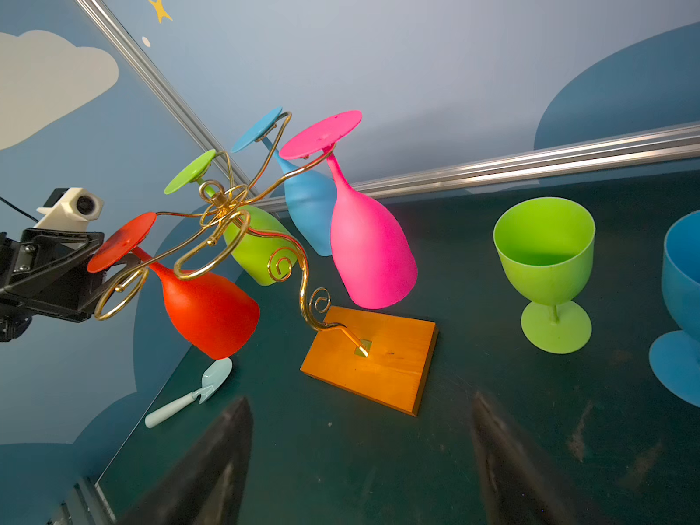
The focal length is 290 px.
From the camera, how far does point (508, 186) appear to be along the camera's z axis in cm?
53.6

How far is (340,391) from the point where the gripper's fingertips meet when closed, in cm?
40.6

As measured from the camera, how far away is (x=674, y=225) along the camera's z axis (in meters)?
0.221

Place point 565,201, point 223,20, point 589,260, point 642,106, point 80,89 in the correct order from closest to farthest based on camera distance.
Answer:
1. point 589,260
2. point 565,201
3. point 642,106
4. point 223,20
5. point 80,89

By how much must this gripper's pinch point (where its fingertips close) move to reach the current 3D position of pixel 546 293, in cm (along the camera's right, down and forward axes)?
(19.1, -1.6, 18.8)

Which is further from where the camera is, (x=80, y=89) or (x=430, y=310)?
(x=80, y=89)

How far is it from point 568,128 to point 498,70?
5.52 inches

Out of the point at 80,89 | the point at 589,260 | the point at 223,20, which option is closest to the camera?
the point at 589,260

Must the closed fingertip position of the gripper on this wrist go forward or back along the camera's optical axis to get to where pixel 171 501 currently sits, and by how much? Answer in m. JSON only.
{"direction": "back", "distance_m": 0.036}

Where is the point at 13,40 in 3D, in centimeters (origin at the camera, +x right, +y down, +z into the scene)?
(-65.9, -40.6, 56.0)

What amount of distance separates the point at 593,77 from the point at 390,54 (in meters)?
0.292

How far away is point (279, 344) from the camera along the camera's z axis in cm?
61.3

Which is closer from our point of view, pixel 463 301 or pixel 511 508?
pixel 511 508

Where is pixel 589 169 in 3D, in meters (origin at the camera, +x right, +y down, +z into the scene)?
(0.359, -0.131, 0.425)

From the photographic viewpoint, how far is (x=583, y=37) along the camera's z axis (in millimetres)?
353

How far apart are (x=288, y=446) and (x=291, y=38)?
63.9 cm

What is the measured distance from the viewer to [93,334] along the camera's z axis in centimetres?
68.4

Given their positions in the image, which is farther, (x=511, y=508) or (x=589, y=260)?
(x=589, y=260)

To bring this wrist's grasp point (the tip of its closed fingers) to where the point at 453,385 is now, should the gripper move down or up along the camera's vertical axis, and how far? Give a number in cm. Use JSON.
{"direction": "down", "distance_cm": 10.7}

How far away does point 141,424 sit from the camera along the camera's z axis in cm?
68.8

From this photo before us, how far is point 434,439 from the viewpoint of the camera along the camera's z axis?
1.222 ft

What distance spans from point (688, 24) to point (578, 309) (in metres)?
0.330

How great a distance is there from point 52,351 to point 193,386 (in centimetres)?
28.7

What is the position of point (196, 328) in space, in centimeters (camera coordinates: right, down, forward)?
(-16.6, 6.6, 32.8)

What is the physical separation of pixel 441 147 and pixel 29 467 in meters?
1.006

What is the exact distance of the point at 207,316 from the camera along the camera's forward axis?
1.080 feet

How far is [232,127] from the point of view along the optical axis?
2.481ft
